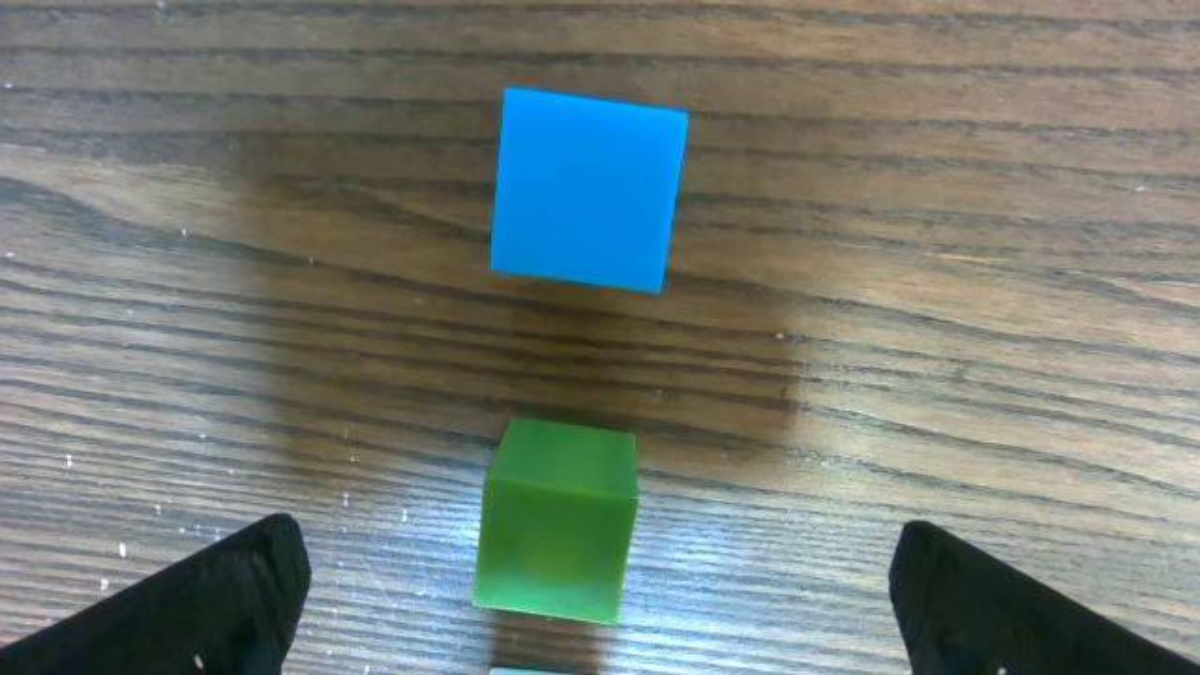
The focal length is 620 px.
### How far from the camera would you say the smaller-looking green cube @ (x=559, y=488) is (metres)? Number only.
0.101

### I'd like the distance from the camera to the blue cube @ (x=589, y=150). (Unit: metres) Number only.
0.085

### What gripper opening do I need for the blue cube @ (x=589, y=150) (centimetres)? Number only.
2.5

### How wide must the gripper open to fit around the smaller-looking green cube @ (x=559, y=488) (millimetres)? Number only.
24

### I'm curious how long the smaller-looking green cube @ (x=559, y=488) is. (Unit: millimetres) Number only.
35

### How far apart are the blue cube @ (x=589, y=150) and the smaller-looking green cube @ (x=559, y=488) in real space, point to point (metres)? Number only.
0.053

